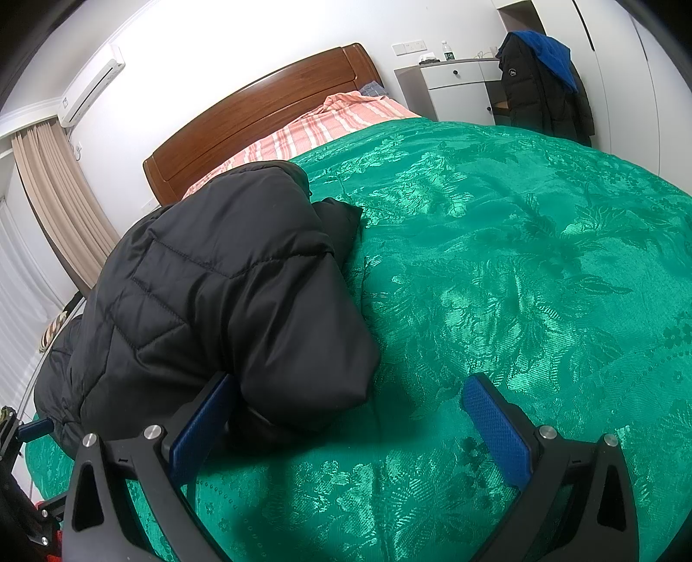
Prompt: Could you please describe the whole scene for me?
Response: This is a bedroom with a bed covered in a shiny green floral bedspread, with a brown wooden headboard behind it. A black quilted item lies on the bed, and the jaws of a gripper show at the bottom of the view. Around the bed are pale walls, beige curtains, an air conditioner and white storage furniture.

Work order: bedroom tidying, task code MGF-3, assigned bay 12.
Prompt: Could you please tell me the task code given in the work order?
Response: The task code is MGF-3.

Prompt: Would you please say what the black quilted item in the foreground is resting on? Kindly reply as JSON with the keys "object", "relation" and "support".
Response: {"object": "black quilted item", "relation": "on", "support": "green bedspread"}

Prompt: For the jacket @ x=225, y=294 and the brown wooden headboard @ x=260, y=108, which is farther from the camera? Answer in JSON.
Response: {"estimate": "brown wooden headboard"}

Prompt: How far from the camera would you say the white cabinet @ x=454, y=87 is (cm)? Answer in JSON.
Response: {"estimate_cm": 124.1}

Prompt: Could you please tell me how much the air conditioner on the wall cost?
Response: I'm sorry, but the photo can't show what the air conditioner cost.

